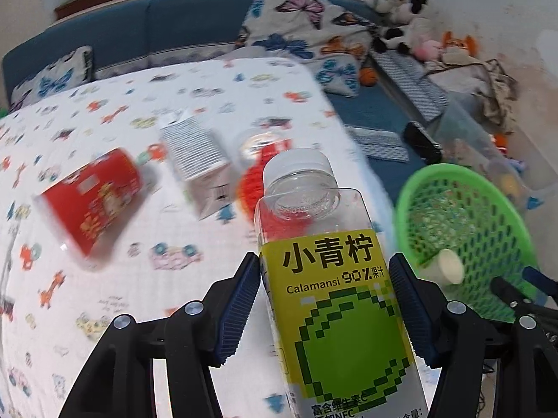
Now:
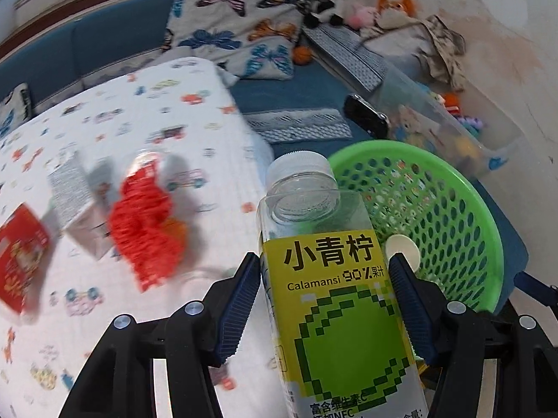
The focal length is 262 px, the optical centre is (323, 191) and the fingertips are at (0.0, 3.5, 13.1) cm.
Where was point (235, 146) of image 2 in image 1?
[339, 147]
